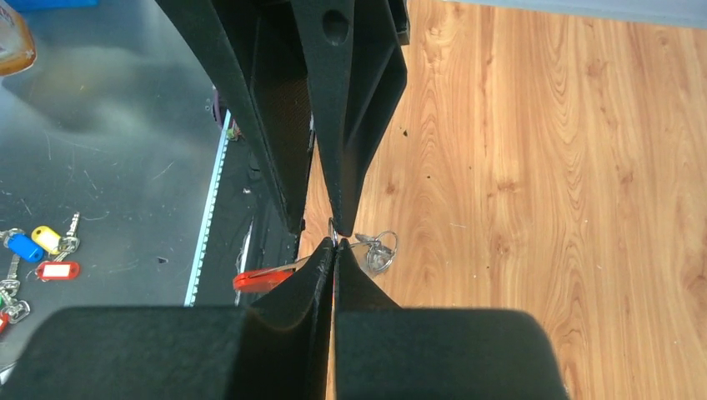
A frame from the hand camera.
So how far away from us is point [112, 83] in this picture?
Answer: 533 mm
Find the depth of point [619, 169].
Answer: 526 mm
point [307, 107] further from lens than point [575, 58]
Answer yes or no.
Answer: no
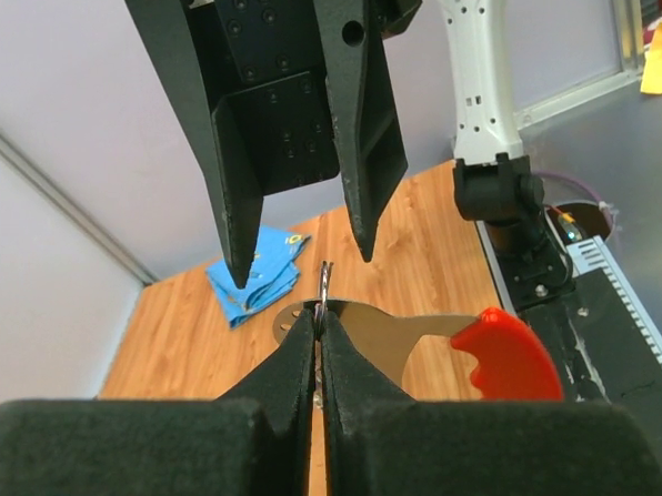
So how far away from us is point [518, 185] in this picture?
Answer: 516 mm
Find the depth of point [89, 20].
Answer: 736 mm
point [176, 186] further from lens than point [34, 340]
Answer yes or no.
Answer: yes
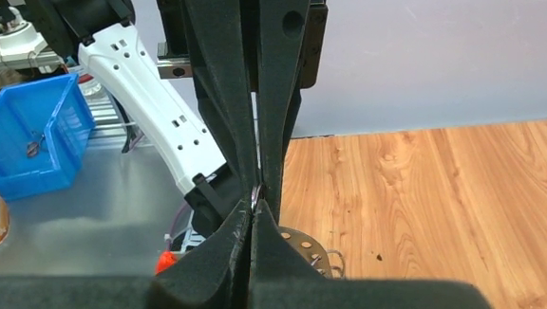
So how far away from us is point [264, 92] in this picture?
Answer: 148 mm
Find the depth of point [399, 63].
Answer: 685 mm
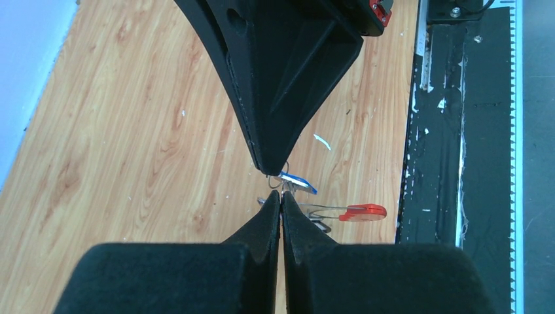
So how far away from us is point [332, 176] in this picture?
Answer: 389 mm
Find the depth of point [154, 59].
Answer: 529 mm
